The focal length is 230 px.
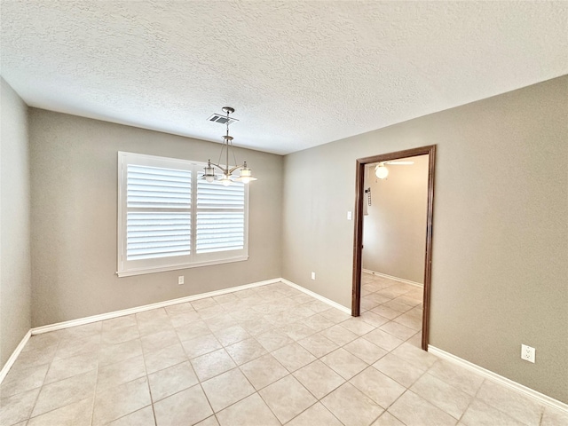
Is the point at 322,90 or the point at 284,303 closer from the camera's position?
the point at 322,90

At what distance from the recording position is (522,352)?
6.42 ft

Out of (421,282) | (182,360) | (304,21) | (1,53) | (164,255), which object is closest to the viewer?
(304,21)

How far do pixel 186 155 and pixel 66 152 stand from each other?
1397 millimetres

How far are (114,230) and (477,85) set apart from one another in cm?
426

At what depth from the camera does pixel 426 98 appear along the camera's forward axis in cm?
221

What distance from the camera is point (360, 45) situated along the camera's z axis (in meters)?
1.53

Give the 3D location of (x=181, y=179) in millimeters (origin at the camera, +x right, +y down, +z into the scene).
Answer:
(-1581, -513, 3568)

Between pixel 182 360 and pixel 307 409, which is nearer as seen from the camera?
pixel 307 409

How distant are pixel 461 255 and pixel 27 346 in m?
4.58

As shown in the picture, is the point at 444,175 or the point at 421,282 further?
the point at 421,282

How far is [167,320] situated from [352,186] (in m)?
3.14

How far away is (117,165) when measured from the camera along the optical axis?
309 centimetres

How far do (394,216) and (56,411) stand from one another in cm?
551

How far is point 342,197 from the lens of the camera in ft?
11.6

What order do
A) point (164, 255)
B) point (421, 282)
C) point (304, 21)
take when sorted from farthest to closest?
point (421, 282) > point (164, 255) > point (304, 21)

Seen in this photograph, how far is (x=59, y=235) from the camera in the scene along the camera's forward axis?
2783 millimetres

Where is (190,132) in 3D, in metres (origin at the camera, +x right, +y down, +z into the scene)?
(-1.38, -1.19, 3.42)

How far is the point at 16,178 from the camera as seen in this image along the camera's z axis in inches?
89.4

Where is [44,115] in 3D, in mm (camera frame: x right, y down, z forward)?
(-2776, -1128, 2686)

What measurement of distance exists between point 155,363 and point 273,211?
9.92ft

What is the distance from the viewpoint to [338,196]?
358 centimetres

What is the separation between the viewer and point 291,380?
204cm
